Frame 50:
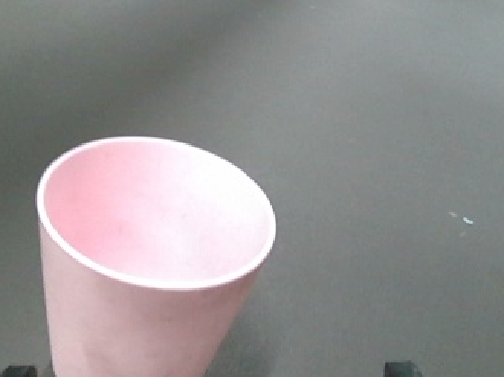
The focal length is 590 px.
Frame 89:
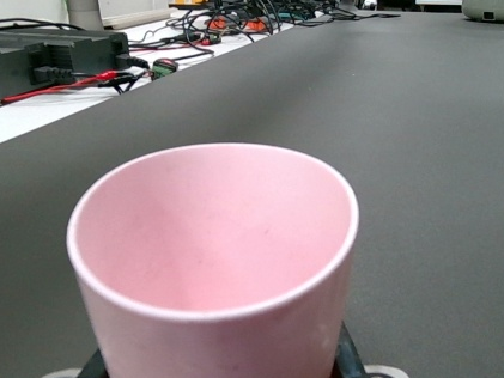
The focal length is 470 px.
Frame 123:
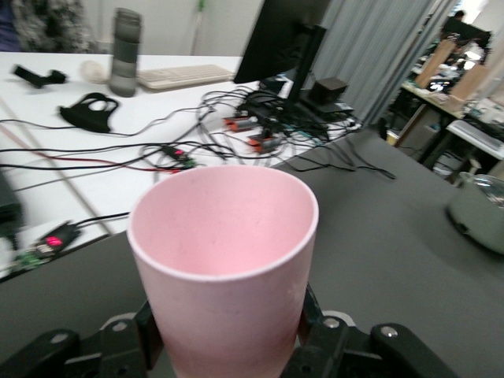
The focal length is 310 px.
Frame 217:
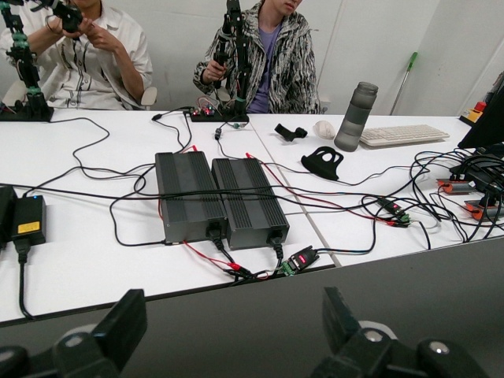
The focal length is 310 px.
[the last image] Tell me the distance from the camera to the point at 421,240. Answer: It's 72.3 centimeters away.
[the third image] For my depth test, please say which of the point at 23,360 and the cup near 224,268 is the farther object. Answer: The cup near 224,268 is further.
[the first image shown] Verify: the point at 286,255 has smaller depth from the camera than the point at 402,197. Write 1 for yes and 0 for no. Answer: 1
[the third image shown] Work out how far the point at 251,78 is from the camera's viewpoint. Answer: 86.4 centimeters from the camera.
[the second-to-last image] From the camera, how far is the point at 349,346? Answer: Somewhere near 10.3 centimeters.
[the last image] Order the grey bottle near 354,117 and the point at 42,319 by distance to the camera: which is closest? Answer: Going with the point at 42,319.
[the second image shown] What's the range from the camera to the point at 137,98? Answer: 54.3 centimeters.
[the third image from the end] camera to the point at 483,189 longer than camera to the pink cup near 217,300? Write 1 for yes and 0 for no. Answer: 1
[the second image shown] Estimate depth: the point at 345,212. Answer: 11.5 centimeters or so.
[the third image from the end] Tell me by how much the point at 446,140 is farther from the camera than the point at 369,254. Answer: 15.8 centimeters behind.
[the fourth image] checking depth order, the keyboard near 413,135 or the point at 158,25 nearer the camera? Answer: It's the keyboard near 413,135.
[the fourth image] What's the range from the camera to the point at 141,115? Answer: 98.7 centimeters or so.
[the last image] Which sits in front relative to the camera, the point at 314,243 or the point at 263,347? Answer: The point at 263,347 is closer to the camera.
